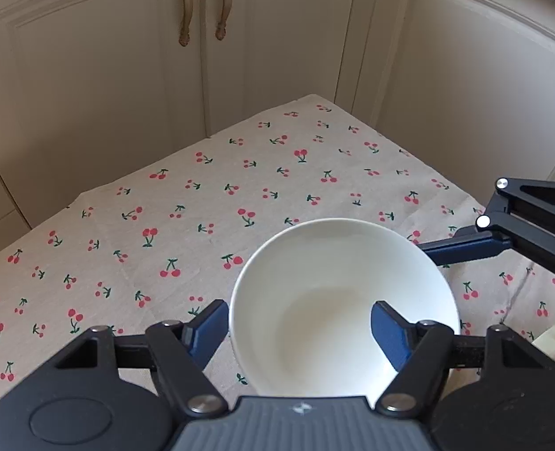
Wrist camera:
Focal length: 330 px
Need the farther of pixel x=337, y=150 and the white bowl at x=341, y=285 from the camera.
pixel x=337, y=150

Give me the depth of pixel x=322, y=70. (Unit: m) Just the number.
0.713

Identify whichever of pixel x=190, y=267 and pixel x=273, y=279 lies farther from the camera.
pixel x=190, y=267

